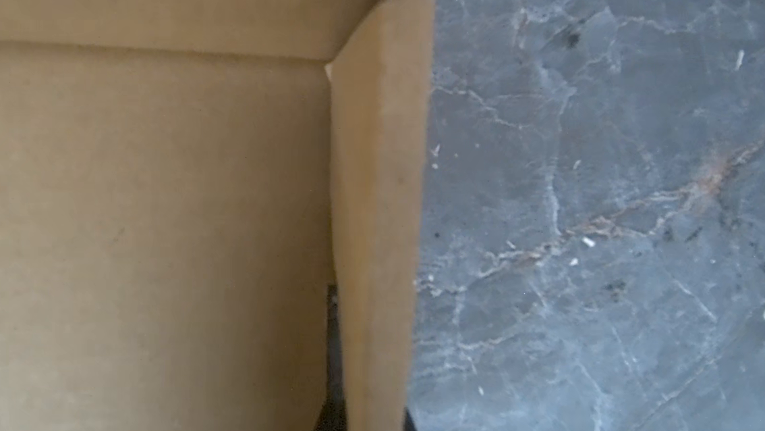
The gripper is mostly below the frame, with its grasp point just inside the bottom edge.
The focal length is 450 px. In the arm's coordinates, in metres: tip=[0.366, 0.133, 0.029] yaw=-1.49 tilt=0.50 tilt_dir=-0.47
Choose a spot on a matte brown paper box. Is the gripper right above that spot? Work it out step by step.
Matte brown paper box: pixel (84, 349)
Where the gripper would land: (341, 377)
Error right in the image ≈ -0.056 m
Error up in the image ≈ 0.014 m
Image right, in the arm's axes = (cos(yaw), sin(yaw)) = (cos(-1.49), sin(-1.49)) = (0.081, -0.997)
Image up, in the arm's axes = (-sin(yaw), cos(yaw)) = (0.997, 0.081)
Move = error right × image right + error up × image up = -0.056 × (0.081, -0.997) + 0.014 × (0.997, 0.081) = (0.009, 0.057) m
Goal = tip + move = (0.366, 0.133) + (0.009, 0.057) = (0.375, 0.190) m
Length of the move = √(0.009² + 0.057²) = 0.058 m
Lined up (within 0.02 m)? 0.058 ≥ 0.02, so no
